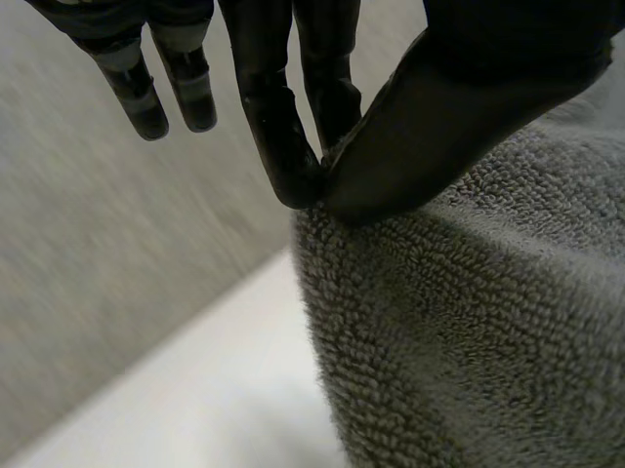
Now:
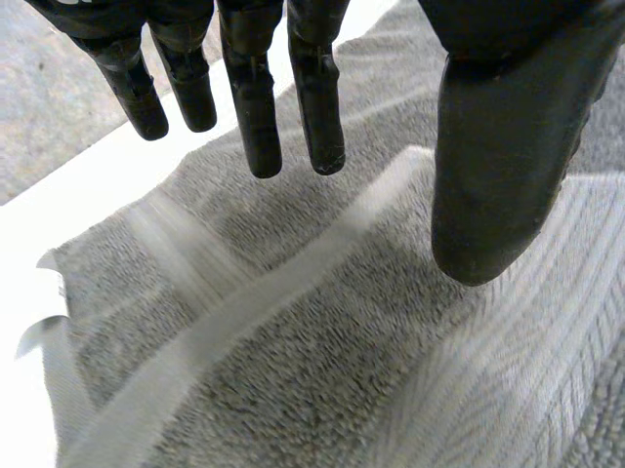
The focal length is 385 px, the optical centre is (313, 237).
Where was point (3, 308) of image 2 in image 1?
out of view
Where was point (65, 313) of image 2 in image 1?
out of view
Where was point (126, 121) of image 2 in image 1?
[166, 342]
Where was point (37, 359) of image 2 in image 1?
out of view
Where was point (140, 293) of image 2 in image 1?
out of view
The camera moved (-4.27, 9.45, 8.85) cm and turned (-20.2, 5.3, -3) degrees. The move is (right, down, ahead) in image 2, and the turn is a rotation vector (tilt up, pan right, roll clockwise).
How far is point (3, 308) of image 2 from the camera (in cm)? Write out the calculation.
Same point in image 1: out of view, so can't triangulate
Depth by eye ≈ 22.9 cm
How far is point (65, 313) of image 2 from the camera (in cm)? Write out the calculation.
Same point in image 1: out of view, so can't triangulate
Depth by eye ≈ 20.3 cm
